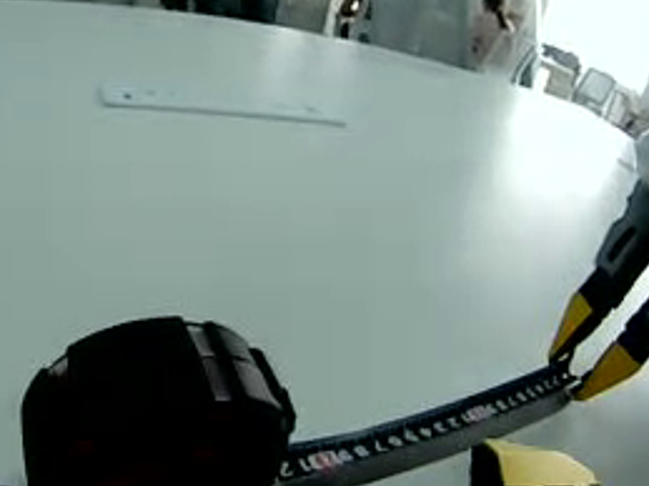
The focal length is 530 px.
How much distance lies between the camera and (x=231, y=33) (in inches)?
37.16

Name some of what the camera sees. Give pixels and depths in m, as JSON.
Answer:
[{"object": "case", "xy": [161, 439], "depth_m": 0.132}]

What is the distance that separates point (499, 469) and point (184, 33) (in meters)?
0.896

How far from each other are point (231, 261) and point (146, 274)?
0.192ft

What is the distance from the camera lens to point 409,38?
1.582m

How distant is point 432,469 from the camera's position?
0.240 metres

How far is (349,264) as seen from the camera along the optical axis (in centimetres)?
37.5

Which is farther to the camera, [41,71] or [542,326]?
[41,71]

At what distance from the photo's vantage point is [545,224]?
57.0cm

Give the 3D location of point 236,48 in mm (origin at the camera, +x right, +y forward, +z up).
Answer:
(-139, 844, 325)

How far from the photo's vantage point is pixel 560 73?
4826 mm

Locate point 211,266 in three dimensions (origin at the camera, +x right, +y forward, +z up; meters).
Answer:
(-0.069, 0.322, -0.015)

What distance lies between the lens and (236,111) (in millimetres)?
572

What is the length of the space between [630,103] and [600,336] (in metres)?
5.416

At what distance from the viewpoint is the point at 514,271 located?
44.7 cm

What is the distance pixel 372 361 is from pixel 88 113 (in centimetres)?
35.2

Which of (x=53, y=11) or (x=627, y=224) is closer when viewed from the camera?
(x=627, y=224)

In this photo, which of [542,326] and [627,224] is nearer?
[627,224]
